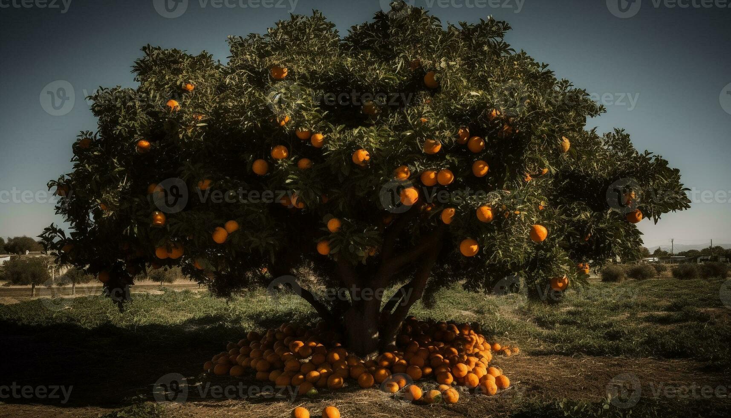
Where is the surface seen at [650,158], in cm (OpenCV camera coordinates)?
(414, -74, 620)

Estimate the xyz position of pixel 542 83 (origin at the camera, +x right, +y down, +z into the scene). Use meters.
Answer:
(2.70, -1.91, 6.50)

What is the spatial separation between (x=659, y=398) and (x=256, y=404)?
15.8 feet

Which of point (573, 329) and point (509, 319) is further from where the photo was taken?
point (509, 319)

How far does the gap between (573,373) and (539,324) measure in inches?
217

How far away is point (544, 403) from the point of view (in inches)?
196

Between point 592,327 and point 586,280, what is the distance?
20.5 feet

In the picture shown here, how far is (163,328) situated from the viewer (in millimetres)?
11148

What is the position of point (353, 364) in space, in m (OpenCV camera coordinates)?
(-0.18, 2.23, 6.10)

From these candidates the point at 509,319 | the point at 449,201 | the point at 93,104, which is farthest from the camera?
the point at 509,319

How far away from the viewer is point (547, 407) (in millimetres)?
4547

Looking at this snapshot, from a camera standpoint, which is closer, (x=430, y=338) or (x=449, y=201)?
(x=449, y=201)

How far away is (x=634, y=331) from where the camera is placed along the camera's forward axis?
31.9ft

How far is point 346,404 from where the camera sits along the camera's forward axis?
5094mm

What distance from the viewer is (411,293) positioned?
7098 millimetres

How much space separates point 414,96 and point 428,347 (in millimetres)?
3901

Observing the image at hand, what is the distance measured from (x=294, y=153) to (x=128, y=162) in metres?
2.17

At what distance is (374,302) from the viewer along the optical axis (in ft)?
22.8

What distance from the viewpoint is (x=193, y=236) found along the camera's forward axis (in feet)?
16.5

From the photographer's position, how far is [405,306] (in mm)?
7082

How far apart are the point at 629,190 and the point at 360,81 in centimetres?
413

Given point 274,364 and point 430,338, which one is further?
point 430,338

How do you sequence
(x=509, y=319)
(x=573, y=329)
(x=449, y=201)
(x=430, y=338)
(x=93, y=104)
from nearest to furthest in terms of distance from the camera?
(x=449, y=201)
(x=93, y=104)
(x=430, y=338)
(x=573, y=329)
(x=509, y=319)
